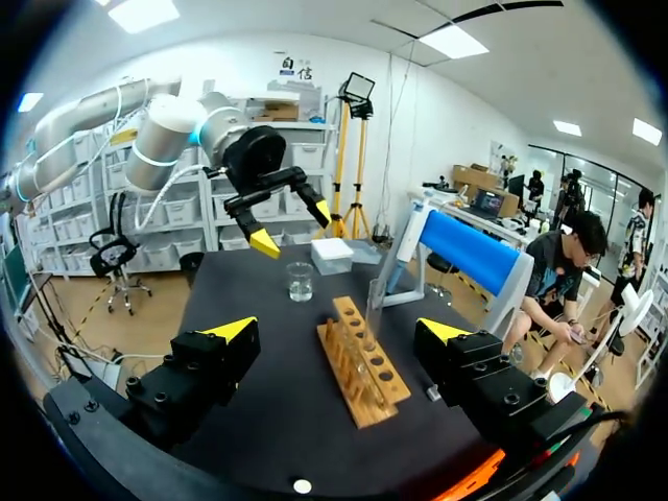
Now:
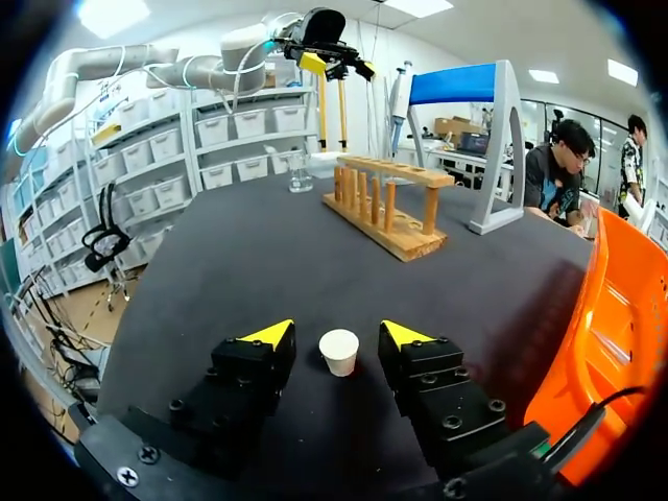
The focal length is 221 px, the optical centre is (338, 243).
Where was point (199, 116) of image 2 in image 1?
hidden
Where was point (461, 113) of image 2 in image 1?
[481, 160]
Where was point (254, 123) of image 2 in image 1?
hidden
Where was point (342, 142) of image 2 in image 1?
[357, 185]
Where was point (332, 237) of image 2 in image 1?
[314, 390]
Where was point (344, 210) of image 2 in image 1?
[330, 355]
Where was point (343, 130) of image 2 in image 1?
[360, 174]
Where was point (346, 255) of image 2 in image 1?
[320, 414]
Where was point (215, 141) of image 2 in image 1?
hidden
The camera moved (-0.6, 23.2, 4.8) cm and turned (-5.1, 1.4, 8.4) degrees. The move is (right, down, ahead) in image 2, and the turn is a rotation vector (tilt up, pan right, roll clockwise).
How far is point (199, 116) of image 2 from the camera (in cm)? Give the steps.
Same point in image 1: hidden, so can't triangulate
Depth by eye ≈ 160.7 cm
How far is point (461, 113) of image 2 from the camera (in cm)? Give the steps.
Same point in image 1: (481, 160)
Lens distortion: too large to triangulate
Depth by eye ≈ 304.5 cm
